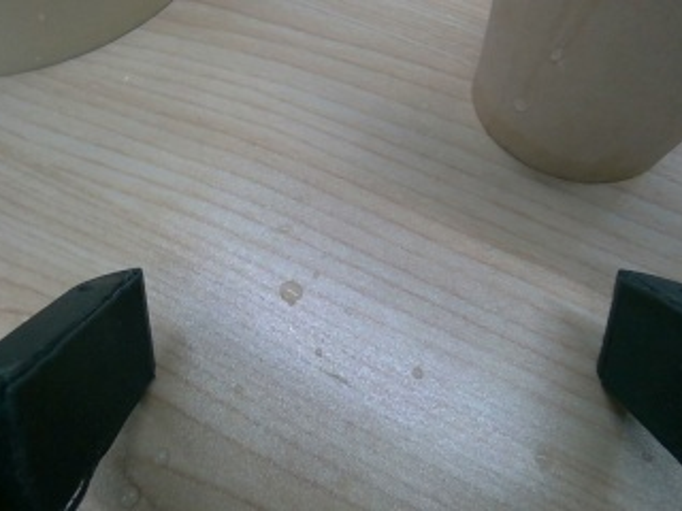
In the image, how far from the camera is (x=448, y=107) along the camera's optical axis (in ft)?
0.424

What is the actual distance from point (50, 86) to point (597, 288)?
0.156 m

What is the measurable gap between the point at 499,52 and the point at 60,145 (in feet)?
0.375

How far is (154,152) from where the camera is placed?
0.400 feet

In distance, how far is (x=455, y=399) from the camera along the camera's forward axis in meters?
0.096

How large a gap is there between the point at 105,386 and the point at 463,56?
0.418 ft

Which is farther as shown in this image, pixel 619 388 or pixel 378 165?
pixel 378 165

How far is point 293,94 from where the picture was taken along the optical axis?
0.131 meters

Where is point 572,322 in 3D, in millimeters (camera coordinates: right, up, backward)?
(51, -15, -103)

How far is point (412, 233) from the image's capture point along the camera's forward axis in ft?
0.367

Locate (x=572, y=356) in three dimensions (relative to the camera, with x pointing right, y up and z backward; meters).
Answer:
(0.049, -0.022, -0.099)

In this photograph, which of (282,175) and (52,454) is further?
(282,175)

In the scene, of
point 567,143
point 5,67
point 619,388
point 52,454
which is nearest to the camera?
point 52,454

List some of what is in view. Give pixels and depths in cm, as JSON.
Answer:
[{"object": "cup", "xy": [619, 81], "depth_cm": 8.9}]

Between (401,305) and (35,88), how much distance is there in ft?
0.398

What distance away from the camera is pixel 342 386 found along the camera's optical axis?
0.096 meters

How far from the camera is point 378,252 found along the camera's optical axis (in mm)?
110

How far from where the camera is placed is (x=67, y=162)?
0.395 feet
